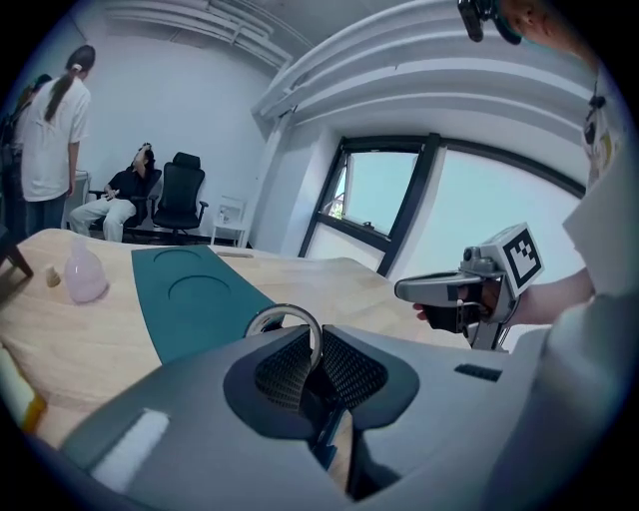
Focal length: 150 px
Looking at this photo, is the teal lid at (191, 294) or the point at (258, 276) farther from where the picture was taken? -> The point at (258, 276) sits farther back.
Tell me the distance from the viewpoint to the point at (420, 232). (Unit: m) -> Depth: 0.963m.
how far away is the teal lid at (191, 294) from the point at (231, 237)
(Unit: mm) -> ~2513mm
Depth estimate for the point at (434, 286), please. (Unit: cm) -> 14.8cm.
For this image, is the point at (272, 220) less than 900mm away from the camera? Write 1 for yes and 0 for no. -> 0
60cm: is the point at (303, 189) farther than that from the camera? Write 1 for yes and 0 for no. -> 1
